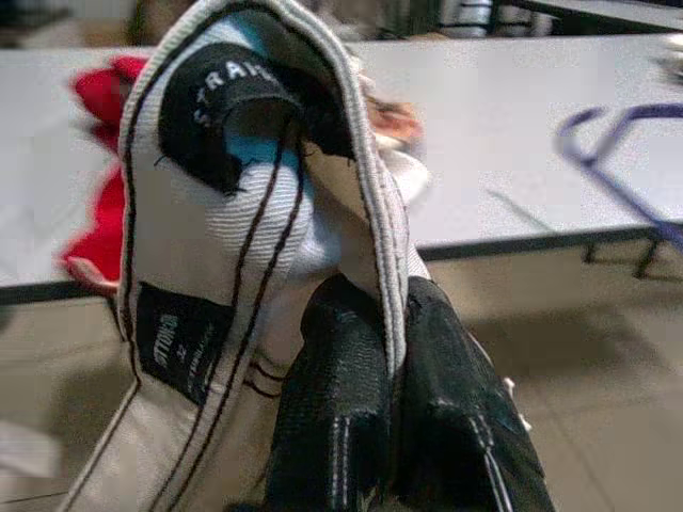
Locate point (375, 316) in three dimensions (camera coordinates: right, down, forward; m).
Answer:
(0.005, 0.009, 0.070)

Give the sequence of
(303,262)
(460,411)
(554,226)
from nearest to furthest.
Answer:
(460,411)
(303,262)
(554,226)

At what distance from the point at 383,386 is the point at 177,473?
0.078m

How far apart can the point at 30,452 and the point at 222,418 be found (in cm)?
100.0

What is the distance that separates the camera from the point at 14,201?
384mm

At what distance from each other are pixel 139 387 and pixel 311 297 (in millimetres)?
71

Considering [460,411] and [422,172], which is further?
[422,172]

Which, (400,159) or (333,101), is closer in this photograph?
(333,101)

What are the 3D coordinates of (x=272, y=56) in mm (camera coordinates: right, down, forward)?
(-12, -32, 68)

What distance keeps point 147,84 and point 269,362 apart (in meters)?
0.061

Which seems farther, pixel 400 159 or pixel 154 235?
pixel 400 159

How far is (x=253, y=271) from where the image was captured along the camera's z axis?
0.084 metres

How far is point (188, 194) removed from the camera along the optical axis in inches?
3.02

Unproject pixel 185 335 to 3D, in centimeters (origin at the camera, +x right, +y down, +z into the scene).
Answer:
(-3.7, 1.8, 9.9)

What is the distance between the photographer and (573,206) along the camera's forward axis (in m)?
0.385

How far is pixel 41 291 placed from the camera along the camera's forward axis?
304 mm

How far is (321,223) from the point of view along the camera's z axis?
3.21 inches

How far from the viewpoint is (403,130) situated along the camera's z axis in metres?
0.459

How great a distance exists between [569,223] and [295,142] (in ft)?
1.160

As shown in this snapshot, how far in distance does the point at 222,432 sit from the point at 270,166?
6.5cm

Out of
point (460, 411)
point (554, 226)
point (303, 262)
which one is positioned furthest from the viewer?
point (554, 226)

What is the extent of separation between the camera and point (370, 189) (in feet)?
0.214

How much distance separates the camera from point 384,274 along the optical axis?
0.222 feet
